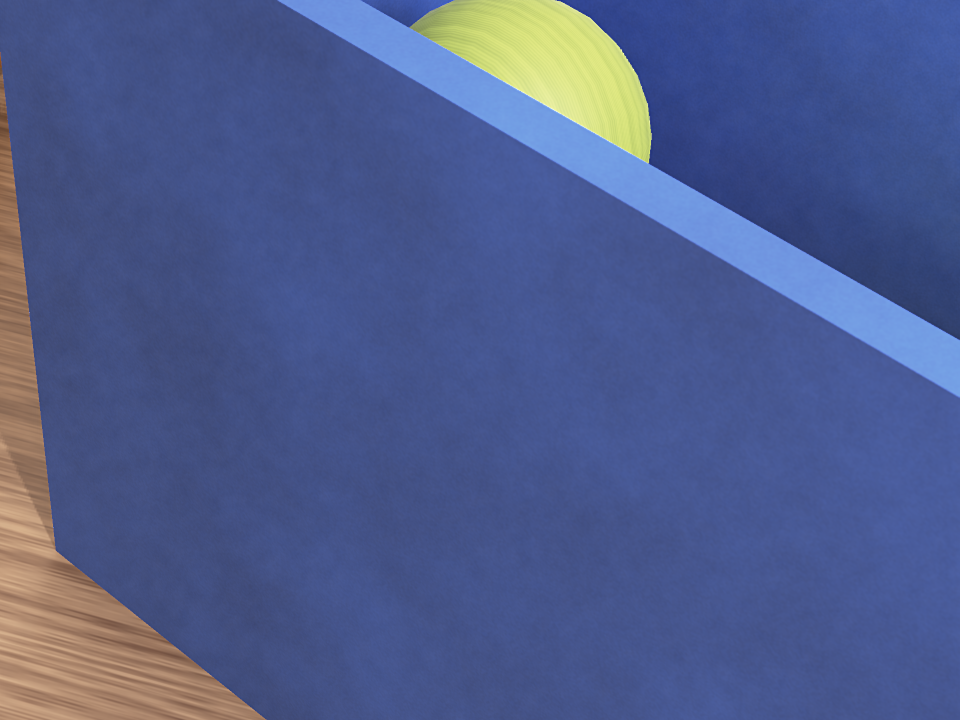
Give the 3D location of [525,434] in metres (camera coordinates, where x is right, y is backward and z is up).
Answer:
(0.008, -0.352, -0.014)

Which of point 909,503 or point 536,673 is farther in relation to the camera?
point 536,673

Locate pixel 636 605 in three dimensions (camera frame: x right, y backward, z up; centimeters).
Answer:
(2.9, -35.6, -4.6)

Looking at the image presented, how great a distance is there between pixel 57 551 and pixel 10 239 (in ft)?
0.435

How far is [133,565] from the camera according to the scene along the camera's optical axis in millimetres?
493

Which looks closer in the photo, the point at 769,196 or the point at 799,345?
the point at 799,345

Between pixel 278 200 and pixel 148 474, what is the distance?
0.393ft

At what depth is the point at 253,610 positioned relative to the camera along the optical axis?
1.513 feet

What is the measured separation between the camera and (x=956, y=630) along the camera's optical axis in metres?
0.302

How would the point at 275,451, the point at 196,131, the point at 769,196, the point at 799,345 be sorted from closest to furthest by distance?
the point at 799,345
the point at 196,131
the point at 275,451
the point at 769,196

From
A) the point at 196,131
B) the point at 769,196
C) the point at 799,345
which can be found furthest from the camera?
the point at 769,196

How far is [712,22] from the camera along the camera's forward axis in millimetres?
523

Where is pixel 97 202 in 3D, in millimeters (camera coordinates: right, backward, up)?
(-83, -411, 34)

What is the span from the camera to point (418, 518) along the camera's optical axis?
39.1 cm

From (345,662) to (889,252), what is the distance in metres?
0.193

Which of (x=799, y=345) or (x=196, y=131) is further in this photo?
(x=196, y=131)

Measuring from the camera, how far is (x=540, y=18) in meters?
0.436

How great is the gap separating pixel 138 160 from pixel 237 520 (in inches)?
3.75

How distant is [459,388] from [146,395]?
11.1 cm

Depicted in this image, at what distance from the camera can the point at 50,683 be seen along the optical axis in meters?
0.490

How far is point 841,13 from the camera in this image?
493 millimetres

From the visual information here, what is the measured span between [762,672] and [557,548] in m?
0.047

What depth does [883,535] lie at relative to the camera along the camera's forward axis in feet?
0.992
